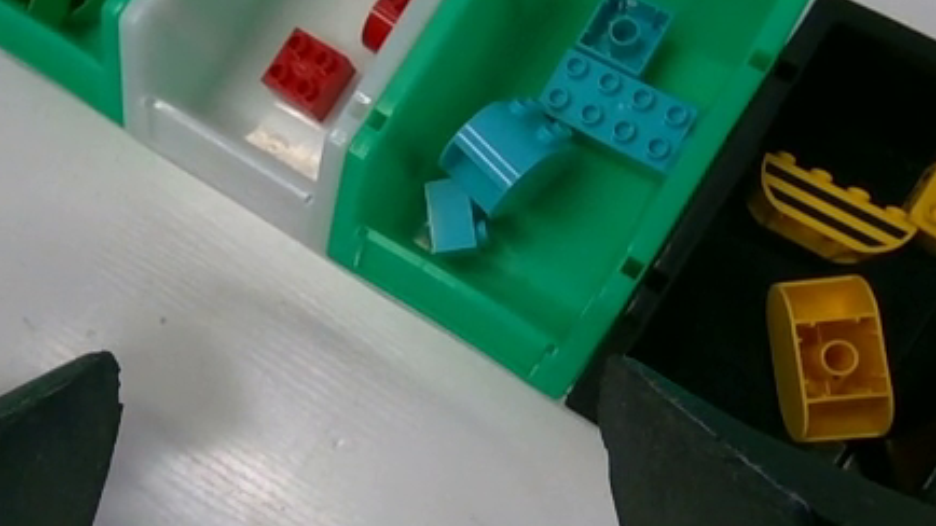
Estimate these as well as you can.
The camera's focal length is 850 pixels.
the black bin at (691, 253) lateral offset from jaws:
right by 113 mm
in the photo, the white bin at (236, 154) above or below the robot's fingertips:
above
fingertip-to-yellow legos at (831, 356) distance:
253 mm
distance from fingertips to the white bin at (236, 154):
247 mm
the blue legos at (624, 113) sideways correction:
right by 107 mm
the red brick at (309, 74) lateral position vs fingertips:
left by 33 mm
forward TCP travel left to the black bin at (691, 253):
116 mm
